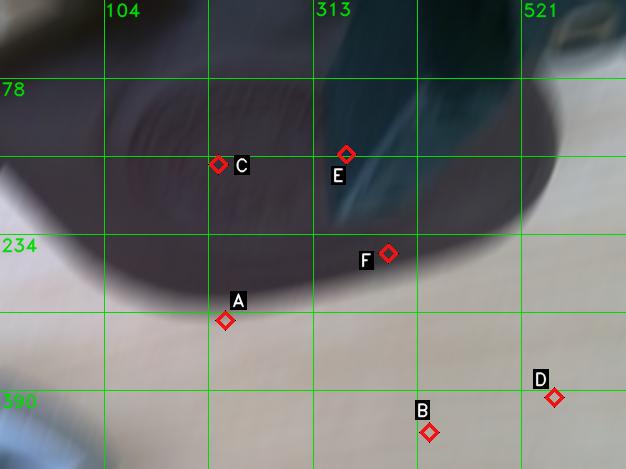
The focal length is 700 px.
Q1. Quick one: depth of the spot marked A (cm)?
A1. 22.3 cm

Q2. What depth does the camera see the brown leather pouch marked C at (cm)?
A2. 13.9 cm

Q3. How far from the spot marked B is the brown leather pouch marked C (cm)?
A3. 16.5 cm

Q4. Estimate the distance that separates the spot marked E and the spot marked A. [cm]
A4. 13.7 cm

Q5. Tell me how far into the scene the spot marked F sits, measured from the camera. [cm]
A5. 16.1 cm

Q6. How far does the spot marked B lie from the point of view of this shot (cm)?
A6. 26.6 cm

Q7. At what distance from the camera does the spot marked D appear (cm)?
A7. 25.0 cm

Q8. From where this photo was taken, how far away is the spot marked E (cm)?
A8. 9.5 cm

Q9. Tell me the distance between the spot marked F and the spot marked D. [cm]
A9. 12.0 cm

